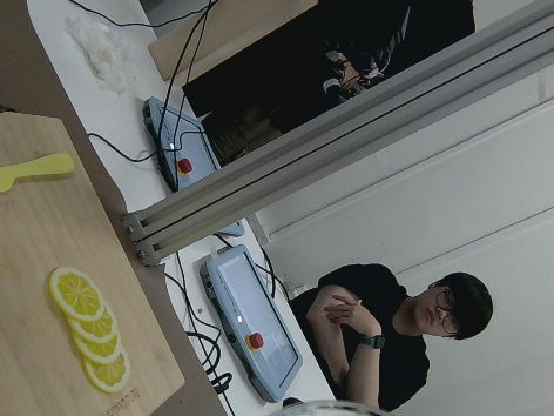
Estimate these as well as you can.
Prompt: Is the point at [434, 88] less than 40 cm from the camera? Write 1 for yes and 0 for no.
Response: 0

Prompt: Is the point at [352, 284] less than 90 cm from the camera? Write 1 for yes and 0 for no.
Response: 0

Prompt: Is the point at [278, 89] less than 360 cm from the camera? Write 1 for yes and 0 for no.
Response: 1

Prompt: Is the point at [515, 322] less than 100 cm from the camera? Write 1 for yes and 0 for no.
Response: 0

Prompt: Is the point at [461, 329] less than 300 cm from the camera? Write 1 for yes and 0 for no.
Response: 1

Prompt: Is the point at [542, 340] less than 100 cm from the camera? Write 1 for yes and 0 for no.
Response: 0

